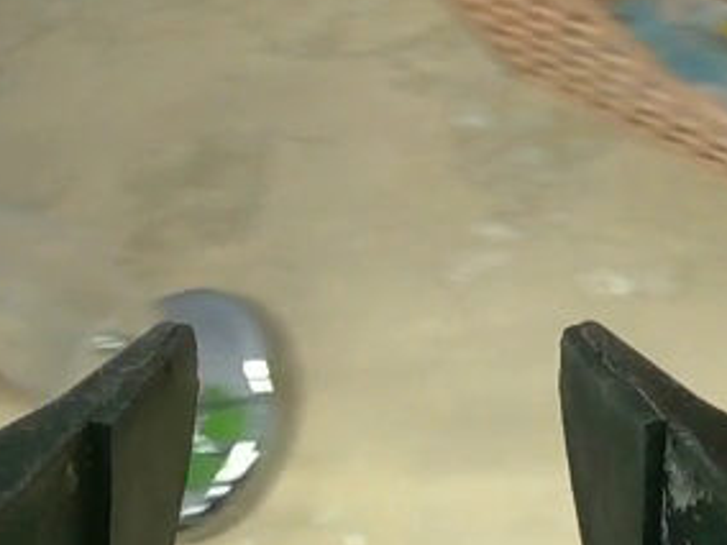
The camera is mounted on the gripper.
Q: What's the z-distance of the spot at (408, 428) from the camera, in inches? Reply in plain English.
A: Measured from the camera, the spot at (408, 428) is 20.4 inches away.
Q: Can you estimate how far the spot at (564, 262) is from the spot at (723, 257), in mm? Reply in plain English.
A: Between the spot at (723, 257) and the spot at (564, 262), the distance is 78 millimeters.
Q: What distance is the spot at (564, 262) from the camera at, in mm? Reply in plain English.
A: From where the picture was taken, the spot at (564, 262) is about 500 millimeters away.
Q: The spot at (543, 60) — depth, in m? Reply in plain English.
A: The distance from the camera to the spot at (543, 60) is 0.474 meters.
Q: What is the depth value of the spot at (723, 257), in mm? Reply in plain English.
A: Measured from the camera, the spot at (723, 257) is 456 millimeters away.
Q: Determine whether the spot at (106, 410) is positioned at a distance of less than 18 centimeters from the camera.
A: Yes.
